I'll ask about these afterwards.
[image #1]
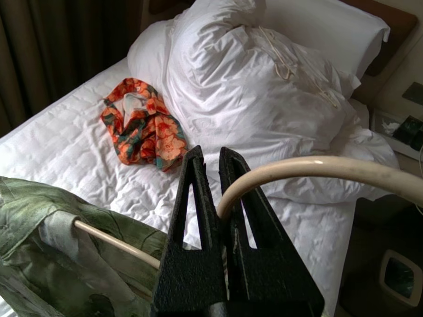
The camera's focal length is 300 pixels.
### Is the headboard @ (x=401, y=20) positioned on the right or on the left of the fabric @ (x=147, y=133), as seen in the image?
Right.

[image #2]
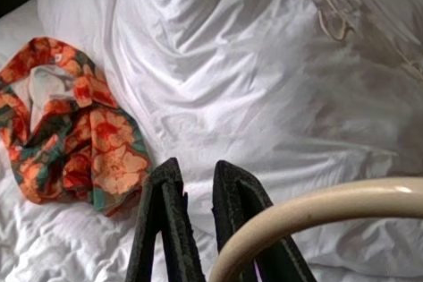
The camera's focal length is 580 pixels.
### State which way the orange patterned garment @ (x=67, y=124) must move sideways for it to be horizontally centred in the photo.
Right.

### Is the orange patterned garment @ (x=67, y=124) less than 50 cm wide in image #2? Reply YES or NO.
YES.

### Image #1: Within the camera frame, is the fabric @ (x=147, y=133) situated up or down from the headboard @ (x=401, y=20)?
Down.

